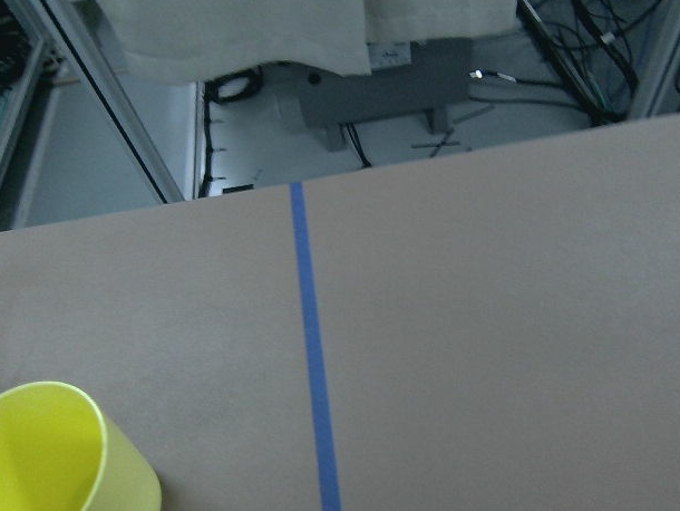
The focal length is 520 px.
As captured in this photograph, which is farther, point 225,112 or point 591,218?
point 225,112

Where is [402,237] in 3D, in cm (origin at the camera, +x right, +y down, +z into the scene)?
(4.3, -1.3, 35.7)

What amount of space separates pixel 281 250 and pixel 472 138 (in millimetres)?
1107

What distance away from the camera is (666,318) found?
0.976ft

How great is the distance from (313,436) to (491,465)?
0.095 meters

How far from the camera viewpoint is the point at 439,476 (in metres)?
0.267

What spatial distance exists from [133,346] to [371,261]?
165 mm

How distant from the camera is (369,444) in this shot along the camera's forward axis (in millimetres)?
281

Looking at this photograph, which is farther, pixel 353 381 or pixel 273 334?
pixel 273 334

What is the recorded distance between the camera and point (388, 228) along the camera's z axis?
363 millimetres

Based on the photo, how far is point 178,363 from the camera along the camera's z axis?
0.327m

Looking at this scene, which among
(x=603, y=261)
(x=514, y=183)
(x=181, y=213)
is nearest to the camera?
(x=603, y=261)

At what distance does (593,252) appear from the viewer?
328 millimetres

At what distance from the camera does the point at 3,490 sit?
243mm

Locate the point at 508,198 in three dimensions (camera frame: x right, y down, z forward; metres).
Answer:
(0.118, -0.040, 0.361)

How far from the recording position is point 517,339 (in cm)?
30.3

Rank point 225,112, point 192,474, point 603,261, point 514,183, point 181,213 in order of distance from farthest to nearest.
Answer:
point 225,112
point 181,213
point 514,183
point 603,261
point 192,474

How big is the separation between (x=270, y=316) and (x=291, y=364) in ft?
0.125

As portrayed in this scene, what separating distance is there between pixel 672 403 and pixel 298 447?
202 millimetres

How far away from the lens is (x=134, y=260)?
37.8 cm

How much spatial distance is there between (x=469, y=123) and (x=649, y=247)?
1130 millimetres

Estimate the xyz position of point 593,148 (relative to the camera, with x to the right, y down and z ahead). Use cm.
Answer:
(18.5, -7.8, 37.6)

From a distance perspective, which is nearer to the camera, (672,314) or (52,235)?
(672,314)
